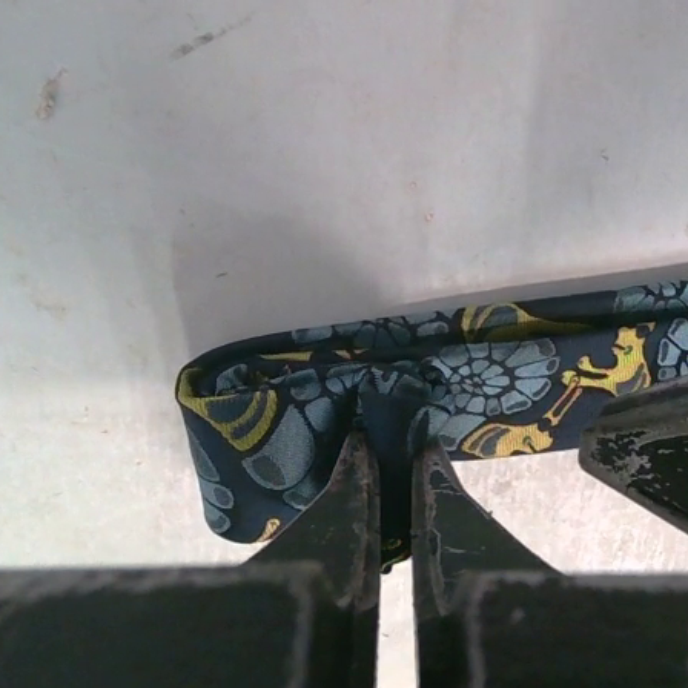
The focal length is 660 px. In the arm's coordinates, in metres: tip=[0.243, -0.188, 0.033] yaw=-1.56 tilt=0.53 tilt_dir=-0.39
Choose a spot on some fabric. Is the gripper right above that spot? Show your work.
Fabric: at (492, 377)
Spot straight below the gripper: (402, 448)
Gap right in the image ≈ 0.026 m
Gap up in the image ≈ 0.009 m
Image right, in the arm's axes = (cos(yaw), sin(yaw)) = (cos(-1.56), sin(-1.56)) = (0.011, -1.000)
Image up, in the arm's axes = (-sin(yaw), cos(yaw)) = (1.000, 0.011)
Move = gap right * image right + gap up * image up = 0.026 * (0.011, -1.000) + 0.009 * (1.000, 0.011) = (0.009, -0.026) m
Target = tip + move = (0.243, -0.188) + (0.009, -0.026) = (0.252, -0.214) m
Length of the move = sqrt(0.009^2 + (-0.026)^2) = 0.028 m
Lined up (within 0.02 m)? 0.028 >= 0.02, so no
